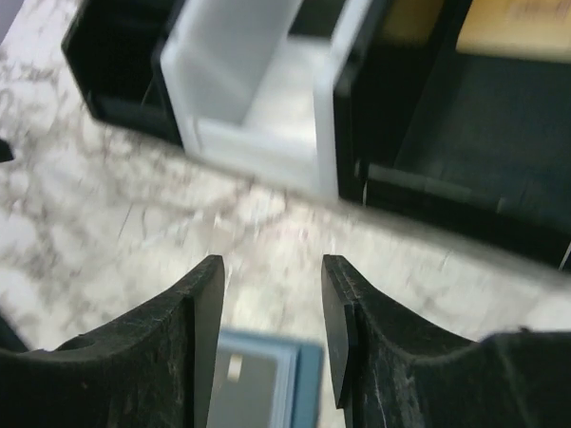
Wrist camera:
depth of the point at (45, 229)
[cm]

That's 39.5 cm.

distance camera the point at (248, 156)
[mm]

Looks like 249 mm.

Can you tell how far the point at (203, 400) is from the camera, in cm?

11.3 cm from the camera.

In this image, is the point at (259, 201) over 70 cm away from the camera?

no

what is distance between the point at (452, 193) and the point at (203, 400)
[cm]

Approximately 12.9 cm.

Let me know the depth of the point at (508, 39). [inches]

Somewhere near 8.8 in.

